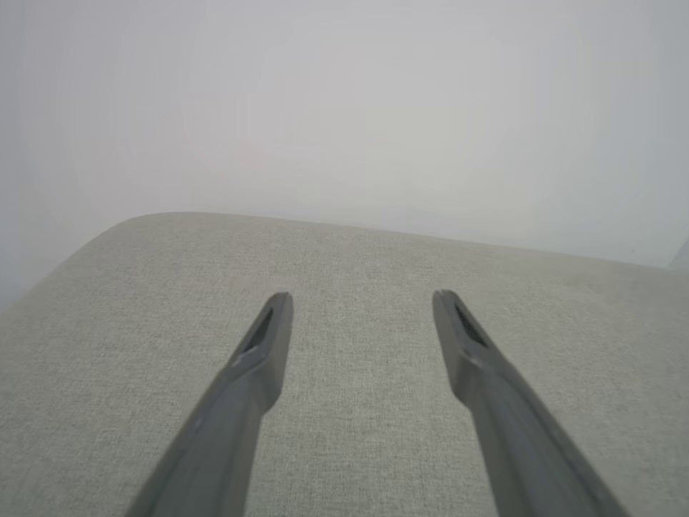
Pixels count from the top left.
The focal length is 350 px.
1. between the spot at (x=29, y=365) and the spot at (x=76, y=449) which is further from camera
The spot at (x=29, y=365).
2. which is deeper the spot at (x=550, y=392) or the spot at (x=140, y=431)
The spot at (x=550, y=392).
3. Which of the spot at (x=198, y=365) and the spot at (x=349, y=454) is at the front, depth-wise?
The spot at (x=349, y=454).
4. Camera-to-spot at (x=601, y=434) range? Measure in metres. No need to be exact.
Around 0.23 m.
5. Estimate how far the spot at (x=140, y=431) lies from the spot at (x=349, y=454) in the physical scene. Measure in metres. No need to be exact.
Around 0.13 m.
